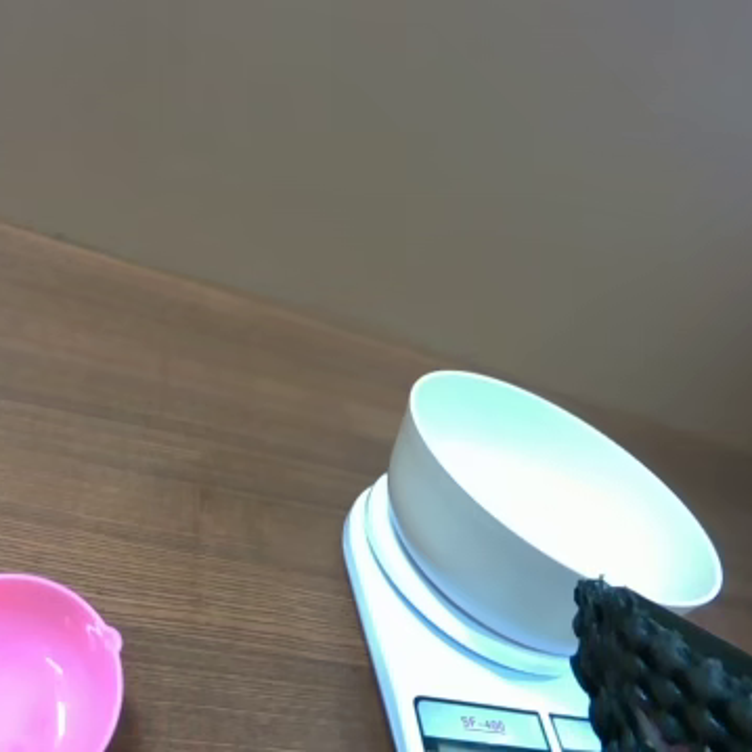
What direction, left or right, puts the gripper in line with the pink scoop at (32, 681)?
Left, judging by the image.
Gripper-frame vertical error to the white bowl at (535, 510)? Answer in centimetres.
The gripper's vertical error to the white bowl at (535, 510), expressed in its own frame, is 17.9 cm down.
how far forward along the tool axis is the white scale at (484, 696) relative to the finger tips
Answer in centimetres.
I'd say 14.0 cm.
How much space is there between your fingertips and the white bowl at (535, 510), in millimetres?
That's about 352 mm.
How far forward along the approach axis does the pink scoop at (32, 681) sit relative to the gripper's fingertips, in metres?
Still 0.096 m.
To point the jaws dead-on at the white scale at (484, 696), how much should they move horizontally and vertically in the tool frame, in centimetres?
The gripper should go 9.5 cm to the right and 19.2 cm down.
